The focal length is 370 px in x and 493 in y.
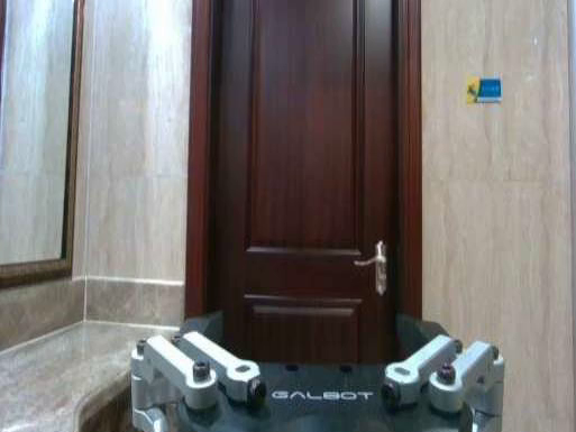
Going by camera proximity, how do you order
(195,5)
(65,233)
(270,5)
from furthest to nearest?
(270,5) > (195,5) > (65,233)

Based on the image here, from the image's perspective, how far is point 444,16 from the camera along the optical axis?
131.1 centimetres

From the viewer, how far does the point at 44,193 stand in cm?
136.9

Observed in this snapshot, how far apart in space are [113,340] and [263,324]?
1.698 ft

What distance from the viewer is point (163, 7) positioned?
4.542 ft

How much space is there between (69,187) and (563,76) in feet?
5.753

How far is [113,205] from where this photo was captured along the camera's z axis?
1.357m

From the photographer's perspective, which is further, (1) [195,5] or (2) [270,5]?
(2) [270,5]

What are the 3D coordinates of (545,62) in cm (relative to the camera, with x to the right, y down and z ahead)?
(93.0, -41.7, 127.6)

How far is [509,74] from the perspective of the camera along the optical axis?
1.283 metres

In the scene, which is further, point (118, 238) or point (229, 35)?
point (229, 35)

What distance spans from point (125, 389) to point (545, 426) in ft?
4.349

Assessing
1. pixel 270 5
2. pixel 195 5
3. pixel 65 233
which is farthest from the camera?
pixel 270 5

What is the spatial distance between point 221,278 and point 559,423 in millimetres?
1239

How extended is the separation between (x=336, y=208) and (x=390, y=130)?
12.09 inches

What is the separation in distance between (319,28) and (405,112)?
1.438 ft

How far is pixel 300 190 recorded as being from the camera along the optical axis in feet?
4.644

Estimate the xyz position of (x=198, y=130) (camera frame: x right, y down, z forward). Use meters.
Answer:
(-0.327, -0.236, 1.329)

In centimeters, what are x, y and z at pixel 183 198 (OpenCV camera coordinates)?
(-38.3, -5.1, 134.4)

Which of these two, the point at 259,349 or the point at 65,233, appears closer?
the point at 65,233

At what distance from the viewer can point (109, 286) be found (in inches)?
52.16

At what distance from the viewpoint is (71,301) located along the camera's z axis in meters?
1.255

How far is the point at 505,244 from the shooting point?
125.9 cm
